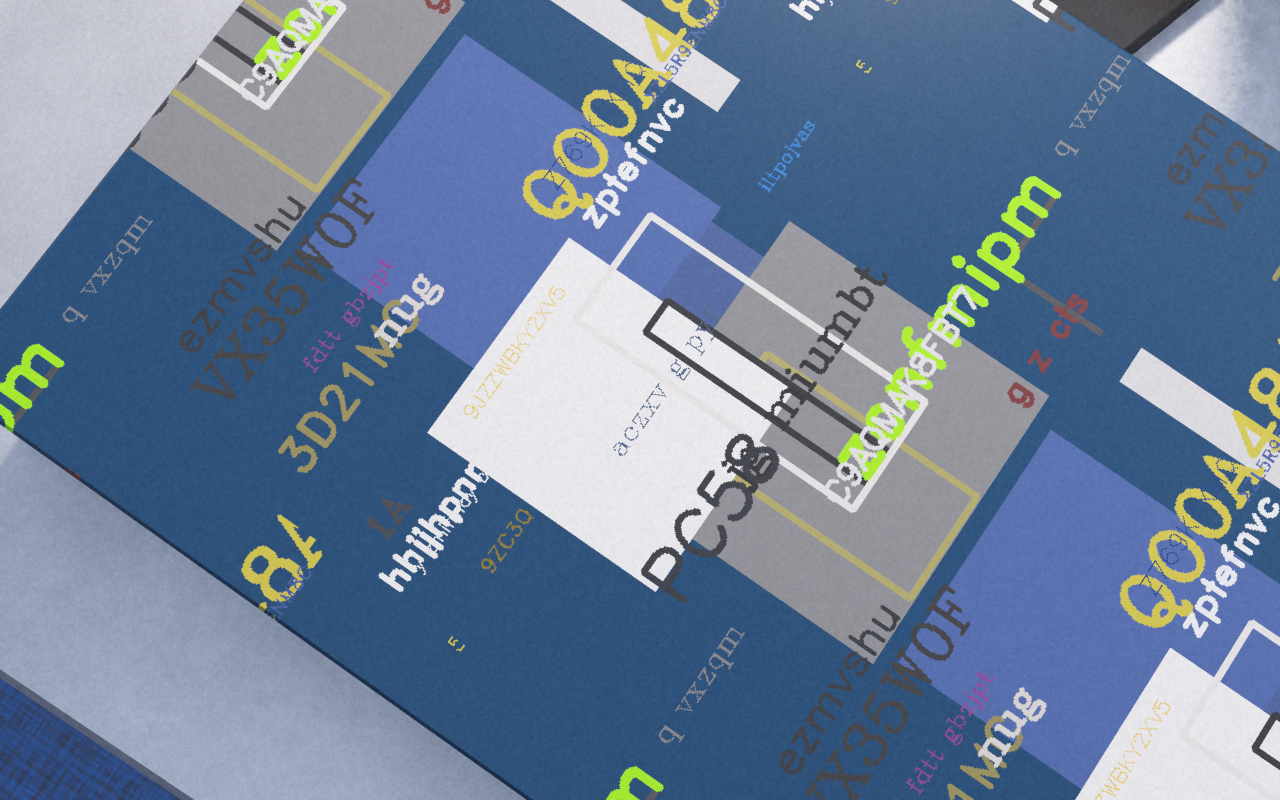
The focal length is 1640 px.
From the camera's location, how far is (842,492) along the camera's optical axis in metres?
0.34

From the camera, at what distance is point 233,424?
337mm

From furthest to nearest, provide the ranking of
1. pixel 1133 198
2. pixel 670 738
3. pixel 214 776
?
pixel 214 776 → pixel 1133 198 → pixel 670 738

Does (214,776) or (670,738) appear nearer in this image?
(670,738)

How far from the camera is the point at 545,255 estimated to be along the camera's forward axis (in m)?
0.34

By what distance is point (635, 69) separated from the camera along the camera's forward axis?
353mm

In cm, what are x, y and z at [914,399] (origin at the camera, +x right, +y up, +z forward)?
(5.7, 0.0, 34.3)

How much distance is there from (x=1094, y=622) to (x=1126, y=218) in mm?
86

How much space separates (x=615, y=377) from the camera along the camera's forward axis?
34.2 cm

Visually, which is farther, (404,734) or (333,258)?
(404,734)

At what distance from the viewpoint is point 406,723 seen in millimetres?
381

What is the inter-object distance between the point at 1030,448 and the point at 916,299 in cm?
3.9

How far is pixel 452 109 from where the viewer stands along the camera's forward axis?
0.35 m

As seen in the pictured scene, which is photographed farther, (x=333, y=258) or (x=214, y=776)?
(x=214, y=776)

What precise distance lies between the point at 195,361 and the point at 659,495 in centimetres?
10.0

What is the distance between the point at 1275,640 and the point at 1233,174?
0.10 m

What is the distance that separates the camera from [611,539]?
336 mm

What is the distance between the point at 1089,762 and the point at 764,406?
0.319 feet

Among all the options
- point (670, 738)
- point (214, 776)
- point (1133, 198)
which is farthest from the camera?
point (214, 776)

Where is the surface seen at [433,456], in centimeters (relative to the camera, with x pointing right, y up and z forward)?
(-4.2, -1.2, 33.8)

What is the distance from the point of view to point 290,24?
1.156 ft

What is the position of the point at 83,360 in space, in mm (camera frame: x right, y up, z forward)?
(-115, 8, 339)

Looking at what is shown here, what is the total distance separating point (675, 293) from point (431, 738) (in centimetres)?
12.1
